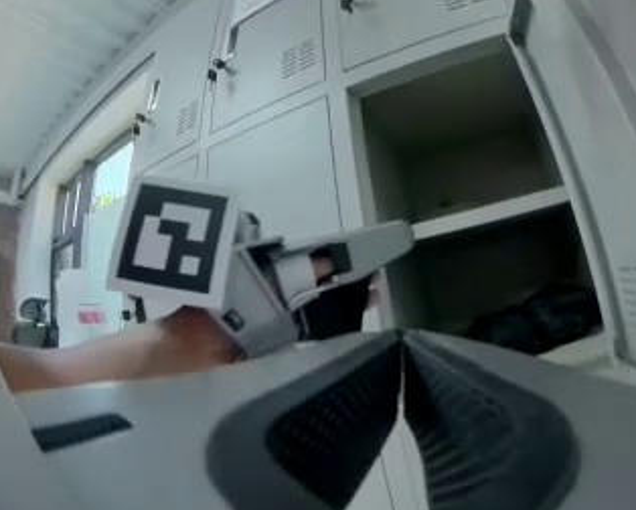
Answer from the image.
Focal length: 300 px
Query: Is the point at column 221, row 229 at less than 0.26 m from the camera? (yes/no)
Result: Yes.
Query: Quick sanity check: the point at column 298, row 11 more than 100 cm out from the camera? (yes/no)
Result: No.
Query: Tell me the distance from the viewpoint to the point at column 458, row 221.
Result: 36.7 cm.
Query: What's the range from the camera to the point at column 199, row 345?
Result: 19.3 cm.
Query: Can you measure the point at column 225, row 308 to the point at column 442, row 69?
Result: 39.4 cm.
